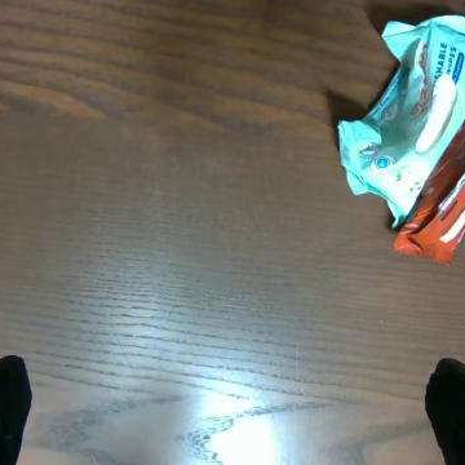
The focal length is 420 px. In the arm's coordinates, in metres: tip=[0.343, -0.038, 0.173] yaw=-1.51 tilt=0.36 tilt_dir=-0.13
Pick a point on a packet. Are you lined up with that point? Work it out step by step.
Packet: at (450, 51)
Where the gripper would land: (204, 256)
Gap right in the image ≈ 0.133 m
Gap up in the image ≈ 0.120 m
Image right, in the arm's axes = (cos(yaw), sin(yaw)) = (cos(-1.51), sin(-1.51)) = (0.061, -0.998)
Image up, in the arm's axes = (-sin(yaw), cos(yaw)) = (0.998, 0.061)
Move = gap right × image right + gap up × image up = 0.133 × (0.061, -0.998) + 0.120 × (0.998, 0.061) = (0.128, -0.125) m
Goal = tip + move = (0.343, -0.038) + (0.128, -0.125) = (0.471, -0.163) m
Length of the move = √(0.128² + (-0.125)²) = 0.179 m
Lined up (within 0.02 m)? 0.179 ≥ 0.02, so no
